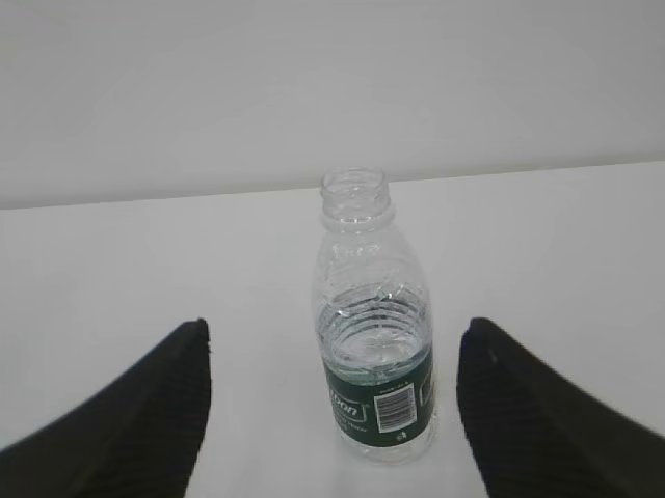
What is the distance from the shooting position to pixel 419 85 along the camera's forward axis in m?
0.49

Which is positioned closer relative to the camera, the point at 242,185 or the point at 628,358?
the point at 628,358

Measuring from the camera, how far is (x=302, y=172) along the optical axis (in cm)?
55.5

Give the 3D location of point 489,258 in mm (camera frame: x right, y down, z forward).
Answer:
(128, 24, 422)

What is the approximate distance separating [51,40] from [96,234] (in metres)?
0.19

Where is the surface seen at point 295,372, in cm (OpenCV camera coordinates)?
(-2.7, 9.9, 35.3)

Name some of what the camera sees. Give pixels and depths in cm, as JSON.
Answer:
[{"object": "bottle", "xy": [374, 358], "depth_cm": 24.1}]

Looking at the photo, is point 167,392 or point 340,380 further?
point 340,380

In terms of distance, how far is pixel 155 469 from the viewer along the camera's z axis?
0.09 meters

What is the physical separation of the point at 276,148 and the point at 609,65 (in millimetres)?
321

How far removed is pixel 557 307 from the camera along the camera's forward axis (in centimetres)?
36.7

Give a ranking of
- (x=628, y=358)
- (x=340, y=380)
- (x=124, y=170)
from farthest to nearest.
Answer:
(x=124, y=170)
(x=628, y=358)
(x=340, y=380)

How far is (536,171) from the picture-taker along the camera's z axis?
1.697 feet

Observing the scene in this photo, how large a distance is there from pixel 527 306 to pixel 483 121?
21.1cm

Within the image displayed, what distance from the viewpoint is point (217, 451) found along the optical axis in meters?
0.31

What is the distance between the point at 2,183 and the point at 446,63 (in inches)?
19.66

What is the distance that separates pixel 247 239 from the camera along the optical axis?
1.616ft

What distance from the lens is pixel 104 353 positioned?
1.287 feet
